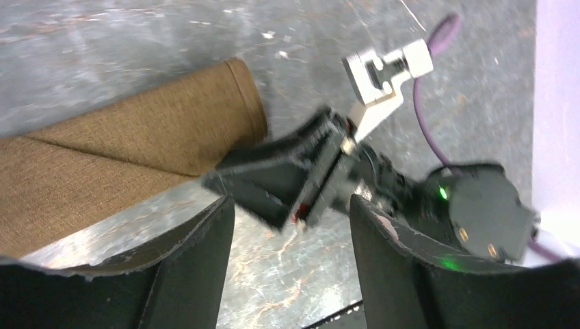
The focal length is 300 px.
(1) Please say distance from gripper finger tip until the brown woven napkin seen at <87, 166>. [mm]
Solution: 174mm
